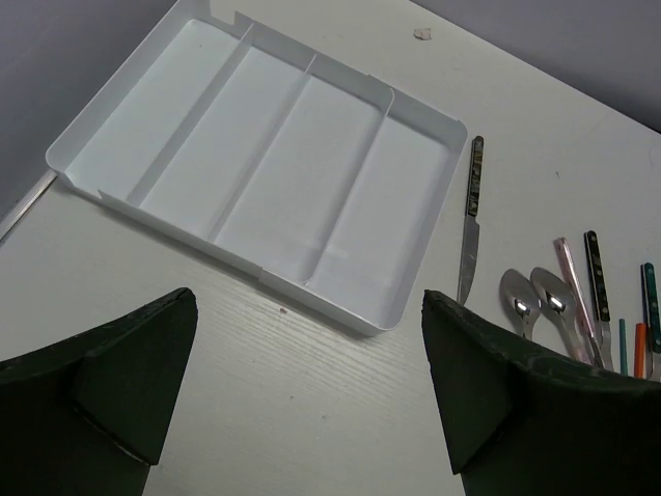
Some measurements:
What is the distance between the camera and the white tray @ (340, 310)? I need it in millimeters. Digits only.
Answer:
371
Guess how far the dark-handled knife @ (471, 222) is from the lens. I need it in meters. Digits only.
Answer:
0.476
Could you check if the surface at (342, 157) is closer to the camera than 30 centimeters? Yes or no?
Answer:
no
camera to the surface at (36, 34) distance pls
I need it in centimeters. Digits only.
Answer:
33.9
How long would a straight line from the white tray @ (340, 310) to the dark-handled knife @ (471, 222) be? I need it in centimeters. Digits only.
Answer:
20.6
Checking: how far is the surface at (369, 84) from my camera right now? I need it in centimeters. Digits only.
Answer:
47.5
